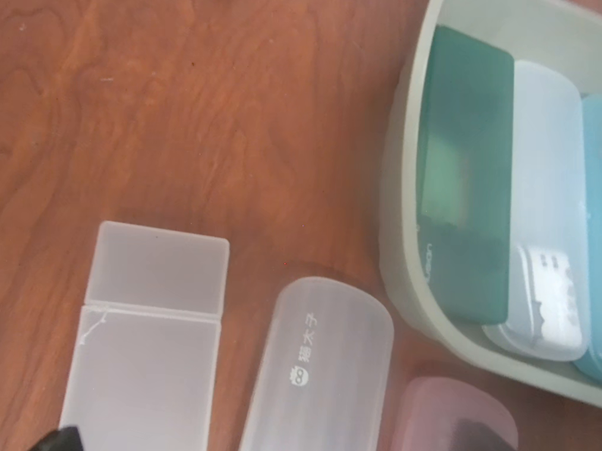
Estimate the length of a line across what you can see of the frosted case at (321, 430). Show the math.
Physical span ≈ 7.8 cm
Endpoints: (247, 413), (377, 444)
Apparent span = sqrt((377 - 247)^2 + (444 - 413)^2) = 134 px
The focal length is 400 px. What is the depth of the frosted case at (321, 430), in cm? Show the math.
Distance from the camera = focal length * physical span / apparent span = 400 * 7.8 / 134 = 23.3 cm
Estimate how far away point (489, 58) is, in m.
0.304
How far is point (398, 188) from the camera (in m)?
0.225
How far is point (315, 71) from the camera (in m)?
0.302
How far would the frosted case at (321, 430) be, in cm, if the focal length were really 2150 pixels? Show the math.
Distance from the camera = focal length * physical span / apparent span = 2150 * 7.8 / 134 = 125.1 cm
